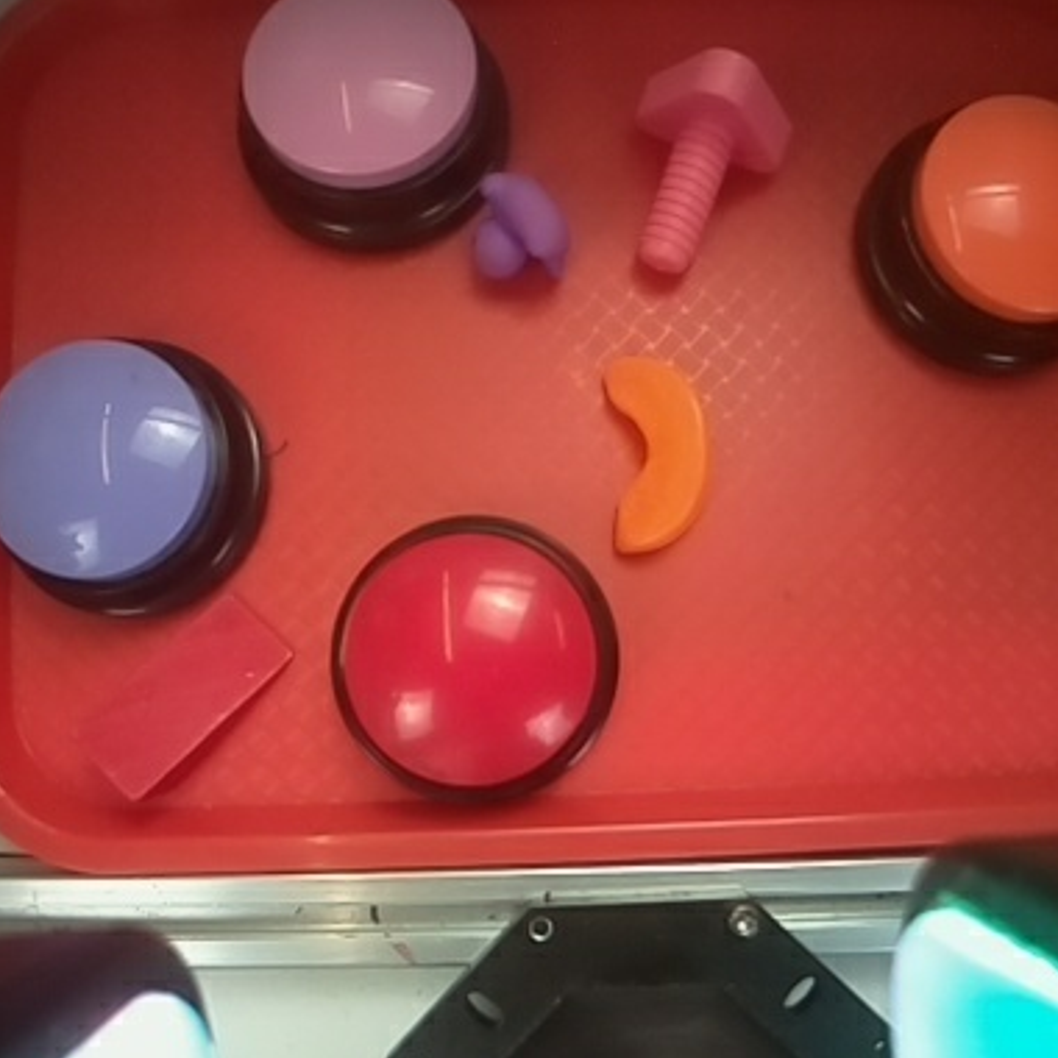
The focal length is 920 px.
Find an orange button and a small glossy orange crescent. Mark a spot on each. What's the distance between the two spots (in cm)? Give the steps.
Orange button: pixel (1009, 221), depth ≈ 26.4 cm
Small glossy orange crescent: pixel (664, 452), depth ≈ 28.0 cm
Gap across the image ≈ 12.2 cm
Depth gap = 28.0 - 26.4 = 1.6 cm
Distance = √(gap across the image² + depth gap²) = √(12.2² + 1.6²) = 12.3 cm
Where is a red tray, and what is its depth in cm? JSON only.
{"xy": [889, 675], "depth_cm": 29.2}
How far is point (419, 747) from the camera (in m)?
0.259
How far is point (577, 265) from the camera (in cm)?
29.4
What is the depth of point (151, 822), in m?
0.284
